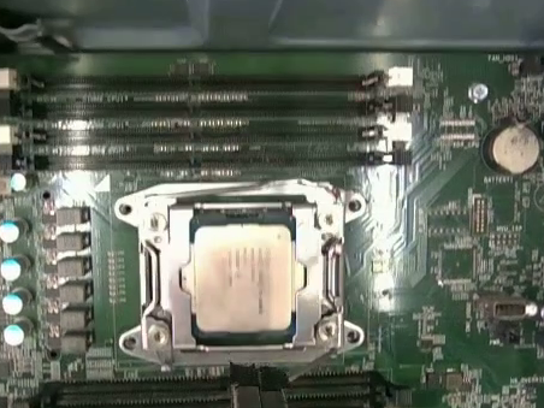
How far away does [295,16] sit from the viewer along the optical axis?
0.525 ft

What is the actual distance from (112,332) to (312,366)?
0.284ft

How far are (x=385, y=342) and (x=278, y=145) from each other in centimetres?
9.8

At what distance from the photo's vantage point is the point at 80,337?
187 mm

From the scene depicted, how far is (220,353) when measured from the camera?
0.657ft

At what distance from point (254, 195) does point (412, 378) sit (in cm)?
10.7

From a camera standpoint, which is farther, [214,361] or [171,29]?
[214,361]

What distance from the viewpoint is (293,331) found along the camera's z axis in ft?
0.657

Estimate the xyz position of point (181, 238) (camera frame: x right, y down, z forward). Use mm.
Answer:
(-37, 14, 190)

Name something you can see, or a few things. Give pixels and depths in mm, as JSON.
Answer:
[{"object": "small square silvery-grey cpu", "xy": [244, 282], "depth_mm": 193}]

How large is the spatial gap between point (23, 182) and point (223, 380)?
0.379 ft

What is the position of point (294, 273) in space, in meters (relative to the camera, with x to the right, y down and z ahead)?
(0.009, 0.029, 0.197)

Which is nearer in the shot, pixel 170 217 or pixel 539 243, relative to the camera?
pixel 170 217

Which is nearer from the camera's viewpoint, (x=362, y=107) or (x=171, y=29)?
(x=171, y=29)

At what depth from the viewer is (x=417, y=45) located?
0.198m

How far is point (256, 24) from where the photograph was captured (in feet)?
0.551

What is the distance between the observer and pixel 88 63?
0.186 meters

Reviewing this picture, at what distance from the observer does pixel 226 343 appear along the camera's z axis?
19.8cm
